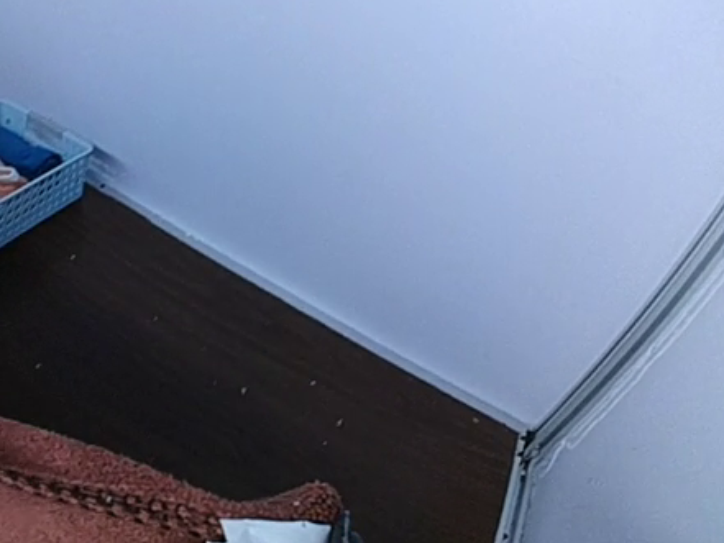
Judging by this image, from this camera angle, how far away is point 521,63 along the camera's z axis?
52.0cm

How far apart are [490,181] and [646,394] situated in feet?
0.952

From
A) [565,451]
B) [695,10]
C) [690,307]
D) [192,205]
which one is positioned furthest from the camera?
[192,205]

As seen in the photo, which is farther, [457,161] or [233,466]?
[457,161]

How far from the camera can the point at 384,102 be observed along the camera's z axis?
1.930 ft

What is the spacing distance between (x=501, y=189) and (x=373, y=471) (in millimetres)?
332

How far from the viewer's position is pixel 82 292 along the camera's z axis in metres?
0.600

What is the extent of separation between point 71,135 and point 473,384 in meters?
0.654

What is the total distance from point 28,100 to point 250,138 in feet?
1.405

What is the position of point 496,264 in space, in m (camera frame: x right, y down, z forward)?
(0.156, -0.007, 0.635)

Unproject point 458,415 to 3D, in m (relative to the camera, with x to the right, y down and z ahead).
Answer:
(0.122, 0.180, 0.674)

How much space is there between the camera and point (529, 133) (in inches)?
21.75

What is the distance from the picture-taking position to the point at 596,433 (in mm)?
604

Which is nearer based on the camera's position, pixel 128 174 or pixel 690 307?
pixel 690 307

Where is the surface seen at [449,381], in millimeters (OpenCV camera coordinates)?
(115, 144, 716)

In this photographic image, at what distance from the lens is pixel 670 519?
1.242ft

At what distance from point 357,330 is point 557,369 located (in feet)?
0.872

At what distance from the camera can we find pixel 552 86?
52.0 cm

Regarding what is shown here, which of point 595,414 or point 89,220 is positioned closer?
point 595,414

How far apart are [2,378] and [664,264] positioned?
0.715m

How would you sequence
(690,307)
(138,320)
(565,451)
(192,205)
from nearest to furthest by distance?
(690,307)
(138,320)
(565,451)
(192,205)

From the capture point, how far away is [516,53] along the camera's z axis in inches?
20.35

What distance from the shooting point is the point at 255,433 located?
1.810 ft
